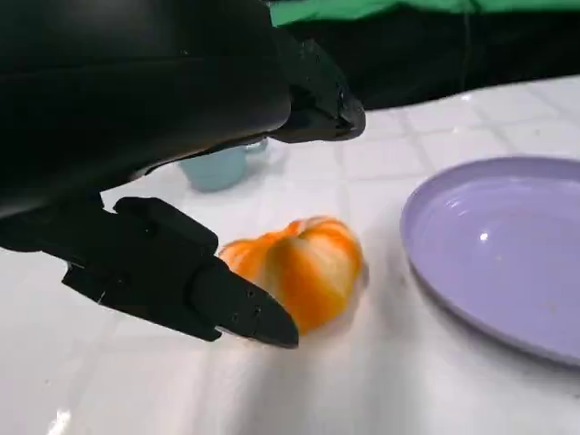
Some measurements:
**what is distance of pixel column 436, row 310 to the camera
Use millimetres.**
231 mm

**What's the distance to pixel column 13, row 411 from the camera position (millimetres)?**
223 mm

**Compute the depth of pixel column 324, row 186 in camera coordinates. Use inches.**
14.5 in

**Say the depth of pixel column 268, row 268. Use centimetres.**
22.1 cm

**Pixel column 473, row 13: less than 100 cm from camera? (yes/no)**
Yes

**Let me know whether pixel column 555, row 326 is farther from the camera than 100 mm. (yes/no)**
Yes

